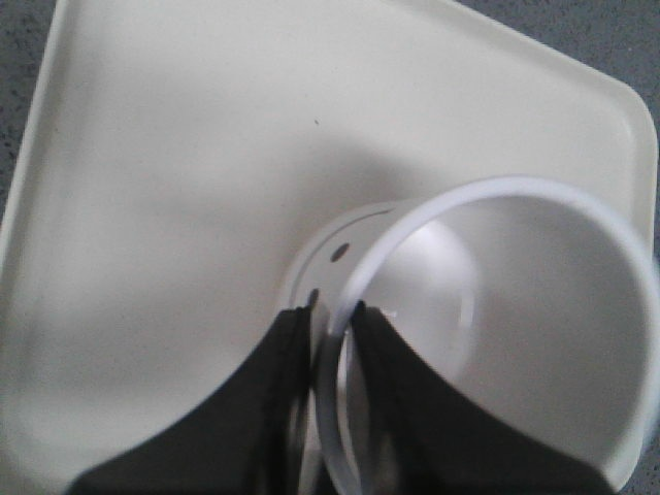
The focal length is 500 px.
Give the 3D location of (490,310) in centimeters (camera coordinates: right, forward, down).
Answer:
(6.1, 19.4, 3.3)

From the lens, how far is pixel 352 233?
197 millimetres

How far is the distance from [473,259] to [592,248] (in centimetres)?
4.5

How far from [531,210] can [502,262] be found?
0.117 ft

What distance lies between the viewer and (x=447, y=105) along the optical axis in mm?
239

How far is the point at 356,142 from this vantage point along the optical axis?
0.217 meters

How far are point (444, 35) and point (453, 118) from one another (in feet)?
0.129

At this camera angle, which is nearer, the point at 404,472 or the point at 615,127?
the point at 404,472

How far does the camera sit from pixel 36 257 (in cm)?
16.1

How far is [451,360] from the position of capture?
201mm

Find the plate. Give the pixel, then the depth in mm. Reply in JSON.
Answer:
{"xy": [156, 187], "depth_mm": 179}

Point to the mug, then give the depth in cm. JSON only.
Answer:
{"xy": [516, 341], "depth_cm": 18.6}

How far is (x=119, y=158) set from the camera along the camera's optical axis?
0.174 meters

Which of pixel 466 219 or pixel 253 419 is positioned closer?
pixel 253 419

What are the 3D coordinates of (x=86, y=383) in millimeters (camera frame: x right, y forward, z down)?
(-79, 165, 51)

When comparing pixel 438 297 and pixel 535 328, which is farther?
pixel 438 297

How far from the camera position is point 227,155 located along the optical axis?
0.191 metres

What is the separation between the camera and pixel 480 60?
250 millimetres
